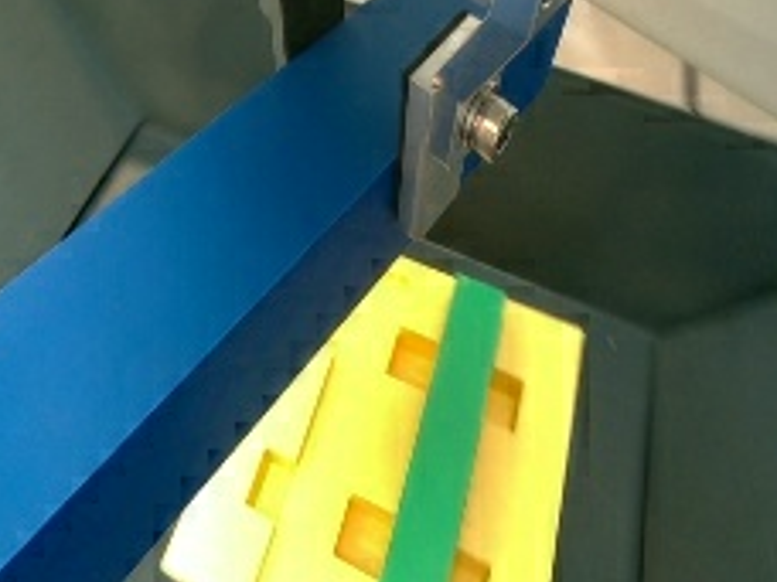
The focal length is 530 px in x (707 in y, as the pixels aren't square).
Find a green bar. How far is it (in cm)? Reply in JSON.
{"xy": [437, 471], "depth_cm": 33.0}
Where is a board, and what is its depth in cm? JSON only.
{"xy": [557, 505], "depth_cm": 34.4}
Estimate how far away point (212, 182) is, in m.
0.13
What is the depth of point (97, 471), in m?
0.09
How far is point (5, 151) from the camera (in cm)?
49.0
